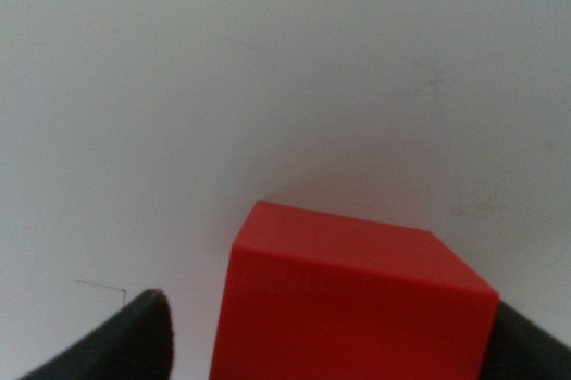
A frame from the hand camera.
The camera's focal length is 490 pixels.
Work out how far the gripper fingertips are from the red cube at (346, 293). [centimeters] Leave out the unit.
2.3
